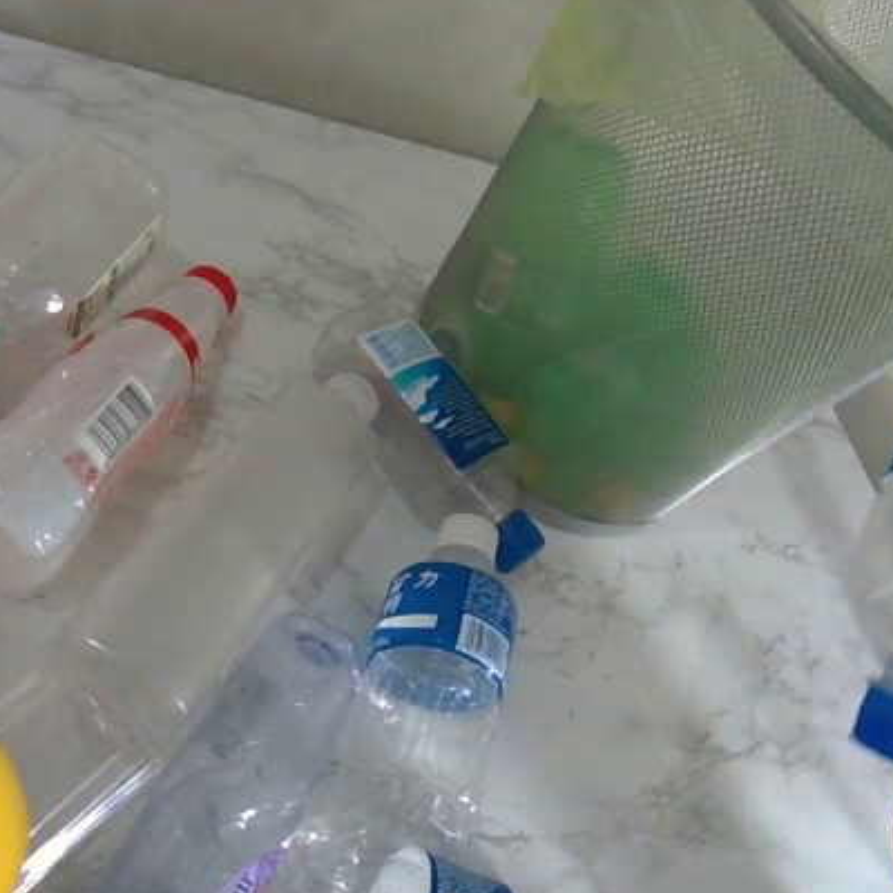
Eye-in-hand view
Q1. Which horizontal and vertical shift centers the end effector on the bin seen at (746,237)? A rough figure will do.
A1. 11 cm to the right; 0 cm up.

